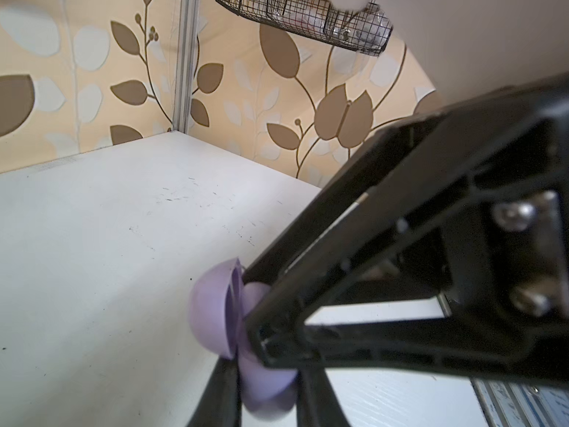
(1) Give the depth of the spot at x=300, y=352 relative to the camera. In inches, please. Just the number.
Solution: 2.7
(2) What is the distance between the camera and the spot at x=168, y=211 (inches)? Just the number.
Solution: 15.7
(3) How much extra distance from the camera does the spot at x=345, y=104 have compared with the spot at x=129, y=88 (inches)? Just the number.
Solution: 4.1
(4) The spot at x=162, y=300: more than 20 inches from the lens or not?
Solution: no
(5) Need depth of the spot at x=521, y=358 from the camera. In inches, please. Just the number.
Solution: 2.4
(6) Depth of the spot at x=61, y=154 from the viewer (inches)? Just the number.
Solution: 18.0
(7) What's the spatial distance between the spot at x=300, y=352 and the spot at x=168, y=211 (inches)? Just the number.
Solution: 15.2
